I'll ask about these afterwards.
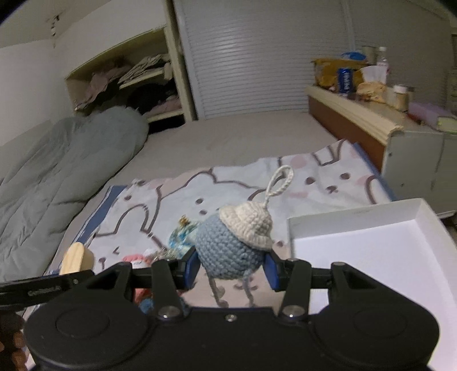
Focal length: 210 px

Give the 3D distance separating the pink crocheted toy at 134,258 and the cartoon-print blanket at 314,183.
Approximately 40.5 centimetres
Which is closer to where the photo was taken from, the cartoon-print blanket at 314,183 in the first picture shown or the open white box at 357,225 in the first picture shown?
The open white box
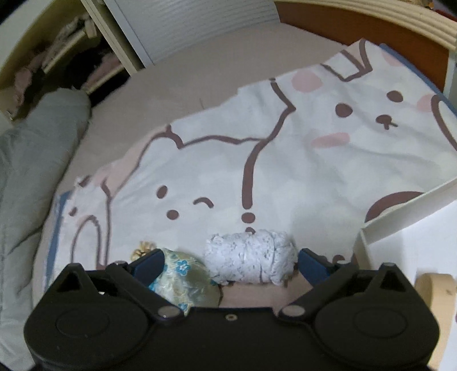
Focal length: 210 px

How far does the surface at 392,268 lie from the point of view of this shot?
Approximately 7.0 centimetres
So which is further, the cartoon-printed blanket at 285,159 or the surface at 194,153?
The surface at 194,153
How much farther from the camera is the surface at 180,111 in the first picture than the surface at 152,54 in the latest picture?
37.5 centimetres
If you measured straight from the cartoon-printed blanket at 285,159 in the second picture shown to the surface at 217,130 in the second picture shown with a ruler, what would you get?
Approximately 13.3 centimetres
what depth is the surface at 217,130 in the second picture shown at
Approximately 31.4 centimetres
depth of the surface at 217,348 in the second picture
Approximately 4.2 centimetres
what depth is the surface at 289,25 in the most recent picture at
Approximately 55.1 centimetres
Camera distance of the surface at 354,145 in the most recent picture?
Approximately 20.6 centimetres
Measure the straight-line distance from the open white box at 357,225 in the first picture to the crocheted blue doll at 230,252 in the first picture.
Approximately 30.2 centimetres
